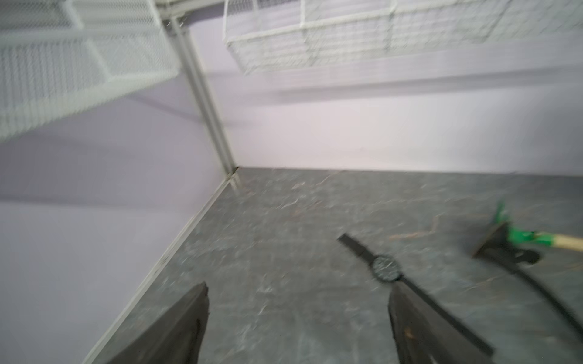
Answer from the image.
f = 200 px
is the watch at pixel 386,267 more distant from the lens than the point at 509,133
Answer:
No.
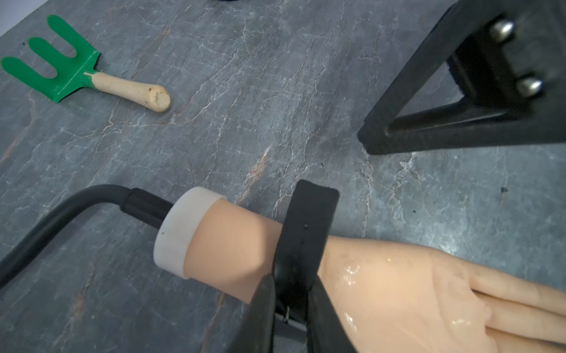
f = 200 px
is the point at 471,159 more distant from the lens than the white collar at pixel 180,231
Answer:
Yes.
